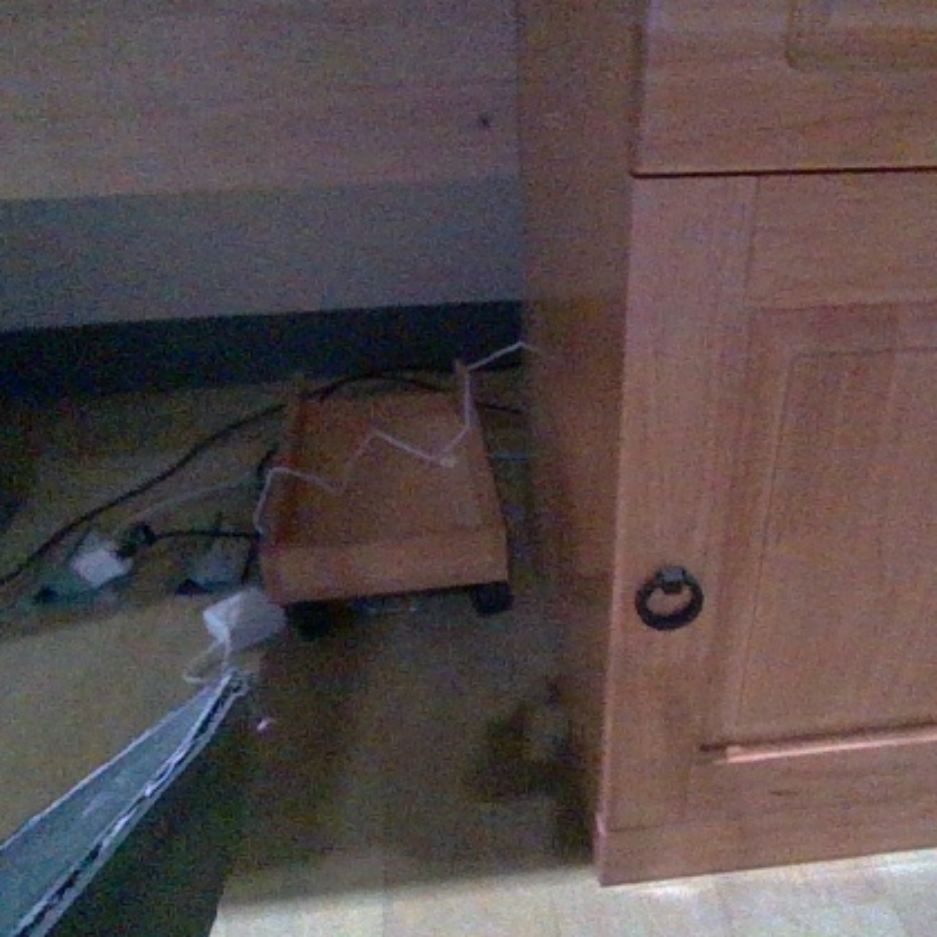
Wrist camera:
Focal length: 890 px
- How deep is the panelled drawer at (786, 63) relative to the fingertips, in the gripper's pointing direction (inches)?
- 13.6 in
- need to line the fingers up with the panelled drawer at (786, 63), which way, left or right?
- right
